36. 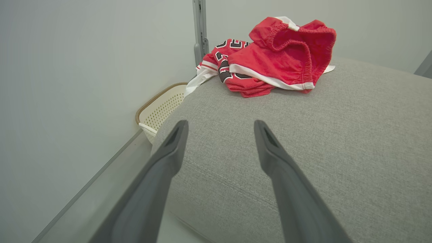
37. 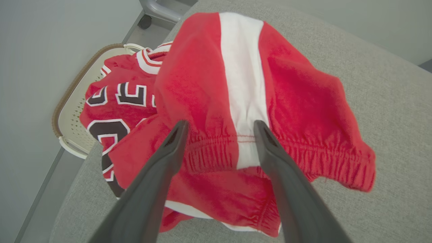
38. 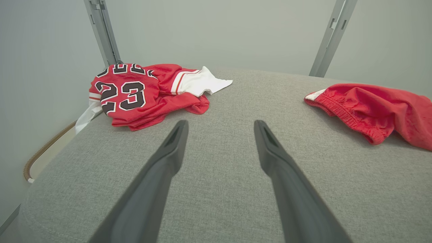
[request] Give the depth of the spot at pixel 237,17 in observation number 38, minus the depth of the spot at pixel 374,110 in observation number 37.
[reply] 47.5 cm
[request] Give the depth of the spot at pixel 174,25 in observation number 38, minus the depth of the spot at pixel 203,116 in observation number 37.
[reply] 62.5 cm
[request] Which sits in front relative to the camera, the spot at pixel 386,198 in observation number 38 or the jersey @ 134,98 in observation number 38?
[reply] the spot at pixel 386,198 in observation number 38
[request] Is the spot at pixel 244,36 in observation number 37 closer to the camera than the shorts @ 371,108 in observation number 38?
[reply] yes
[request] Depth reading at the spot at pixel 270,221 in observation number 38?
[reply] 18.4 cm
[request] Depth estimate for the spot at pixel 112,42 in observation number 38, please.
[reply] 79.0 cm
